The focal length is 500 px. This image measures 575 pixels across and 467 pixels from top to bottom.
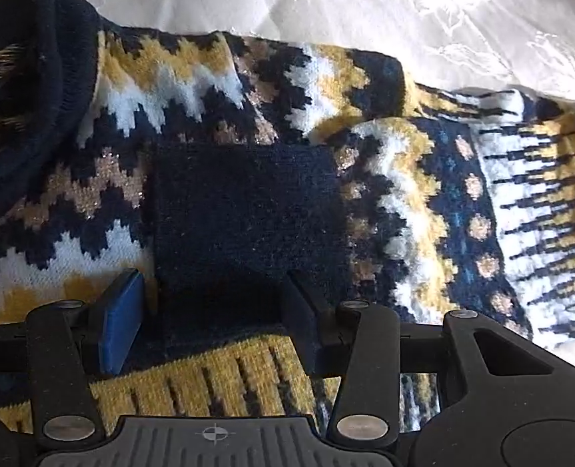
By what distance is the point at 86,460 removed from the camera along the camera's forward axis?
55 millimetres

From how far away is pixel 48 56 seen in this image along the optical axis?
13.1 centimetres

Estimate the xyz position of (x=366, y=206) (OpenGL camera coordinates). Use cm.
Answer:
(2.8, 0.9, -17.2)

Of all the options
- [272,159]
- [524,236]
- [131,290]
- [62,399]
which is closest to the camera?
[62,399]

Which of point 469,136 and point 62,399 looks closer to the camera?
point 62,399

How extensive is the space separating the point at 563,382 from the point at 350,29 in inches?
6.89

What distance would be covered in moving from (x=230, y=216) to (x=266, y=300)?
28mm

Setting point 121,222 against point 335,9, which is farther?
point 335,9

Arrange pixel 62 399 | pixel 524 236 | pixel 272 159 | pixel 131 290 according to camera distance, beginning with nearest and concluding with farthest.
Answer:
pixel 62 399 < pixel 131 290 < pixel 272 159 < pixel 524 236

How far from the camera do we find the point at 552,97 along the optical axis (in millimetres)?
242

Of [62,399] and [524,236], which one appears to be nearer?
[62,399]

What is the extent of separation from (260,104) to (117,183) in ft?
0.20

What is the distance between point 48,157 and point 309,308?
0.292 feet

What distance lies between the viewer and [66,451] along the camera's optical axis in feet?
0.19

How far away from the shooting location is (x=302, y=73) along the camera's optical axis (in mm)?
182

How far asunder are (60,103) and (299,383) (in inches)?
4.39

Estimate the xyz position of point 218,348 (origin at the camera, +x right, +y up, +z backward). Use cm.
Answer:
(-1.9, -3.4, -14.2)

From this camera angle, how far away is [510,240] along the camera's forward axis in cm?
20.0

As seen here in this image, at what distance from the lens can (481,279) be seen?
184 millimetres

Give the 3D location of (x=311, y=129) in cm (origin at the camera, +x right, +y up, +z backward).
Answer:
(0.9, 3.7, -17.7)

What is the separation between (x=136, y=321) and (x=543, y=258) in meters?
0.17

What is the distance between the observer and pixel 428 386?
152mm

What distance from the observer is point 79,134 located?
0.14 meters
